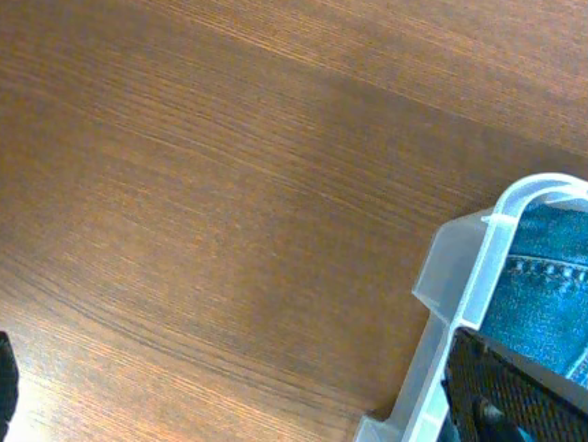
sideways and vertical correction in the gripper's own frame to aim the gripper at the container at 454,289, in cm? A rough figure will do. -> Right: 12 cm, down: 8 cm
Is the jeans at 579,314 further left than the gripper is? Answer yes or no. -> No
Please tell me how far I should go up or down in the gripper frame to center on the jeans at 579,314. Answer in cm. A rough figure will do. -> Down: 8 cm
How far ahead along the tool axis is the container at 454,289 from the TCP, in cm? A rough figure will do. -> Approximately 12 cm
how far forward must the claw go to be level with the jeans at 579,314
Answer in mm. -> Approximately 100 mm
